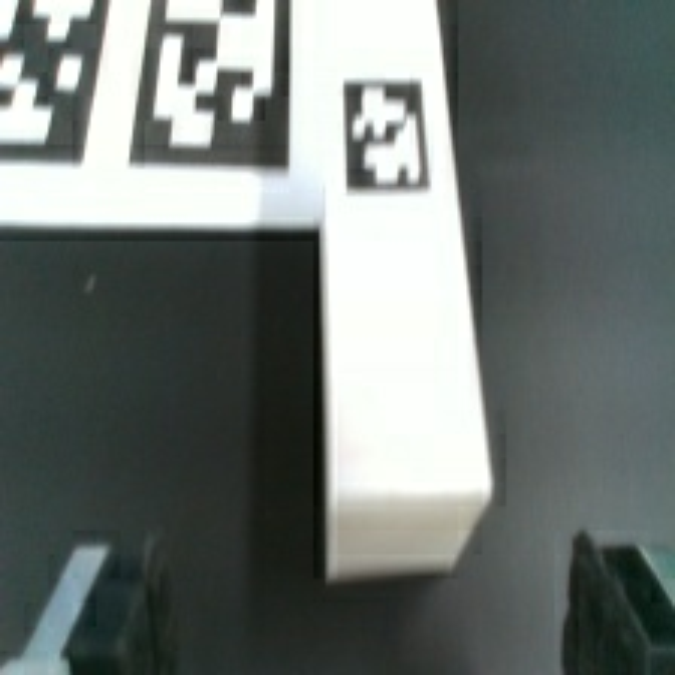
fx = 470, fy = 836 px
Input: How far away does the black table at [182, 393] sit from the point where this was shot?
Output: 12.6 centimeters
